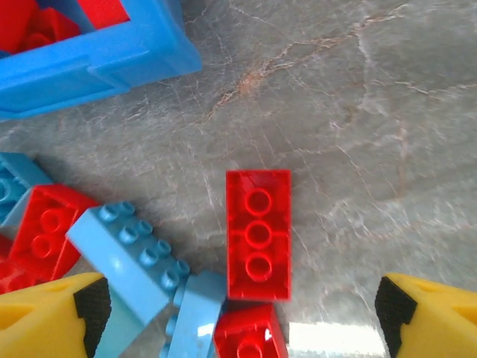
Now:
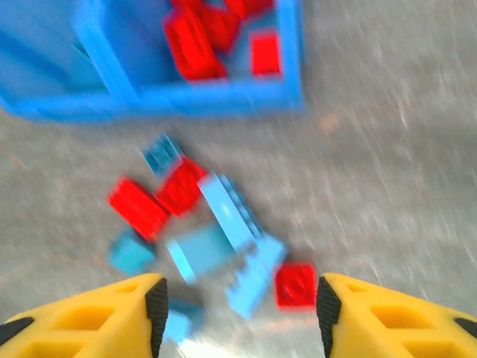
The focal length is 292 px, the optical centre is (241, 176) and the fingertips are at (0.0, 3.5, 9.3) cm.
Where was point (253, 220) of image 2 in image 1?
[171, 261]
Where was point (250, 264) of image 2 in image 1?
[176, 340]
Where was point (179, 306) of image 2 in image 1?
out of view
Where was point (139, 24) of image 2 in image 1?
out of view
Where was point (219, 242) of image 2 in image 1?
[122, 316]
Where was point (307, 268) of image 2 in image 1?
[262, 324]
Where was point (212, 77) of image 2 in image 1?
[46, 40]
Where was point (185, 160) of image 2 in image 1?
[39, 191]
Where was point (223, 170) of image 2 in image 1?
[112, 187]
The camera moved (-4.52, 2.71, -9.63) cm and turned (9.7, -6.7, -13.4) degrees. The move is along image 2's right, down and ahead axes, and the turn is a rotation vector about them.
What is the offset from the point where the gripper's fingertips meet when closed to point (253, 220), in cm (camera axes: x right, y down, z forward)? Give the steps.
Match in image 1: (171, 261)
Lens distortion: small
With the camera's turn undone = (171, 261) rotated by (-9.7, 6.7, 13.4) degrees = (179, 299)
Shift in y = 299 - 220 = 79 px
Pixels from centre = 299 - 176 = 123 px
Depth = (focal length * move down - pixels from centre * move ahead) / shift = (292 * 2.71 - 123 * (-9.63)) / 79 = (791.32 - (-1184.49)) / 79 = 1975.81 / 79 = 25.0 cm
Right of the camera = (x - centre x) * depth / focal length = (253 - 241) * 25.0 / 292 = 1.0 cm
Down from the camera = (y - centre y) * depth / focal length = (220 - 176) * 25.0 / 292 = 3.8 cm
Offset = (right, down, depth) - fingertips = (1.0, 3.8, 25.0) - (0.0, 3.5, 9.3) = (1.0, 0.3, 15.7) cm
Between the fingers? no
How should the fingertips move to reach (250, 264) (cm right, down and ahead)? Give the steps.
Match in image 1: (176, 340)
Lens distortion: small
With the camera's turn undone = (176, 340) rotated by (-9.7, 6.7, 13.4) degrees = (161, 388)
Shift in y = 388 - 264 = 124 px
Pixels from centre = 388 - 176 = 212 px
Depth = (focal length * move down - pixels from centre * move ahead) / shift = (292 * 2.71 - 212 * (-9.63)) / 124 = (791.32 - (-2041.56)) / 124 = 2832.88 / 124 = 22.8 cm
Right of the camera = (x - centre x) * depth / focal length = (250 - 241) * 22.8 / 292 = 0.7 cm
Down from the camera = (y - centre y) * depth / focal length = (264 - 176) * 22.8 / 292 = 6.9 cm
Offset = (right, down, depth) - fingertips = (0.7, 6.9, 22.8) - (0.0, 3.5, 9.3) = (0.7, 3.4, 13.5) cm
Between the fingers? no
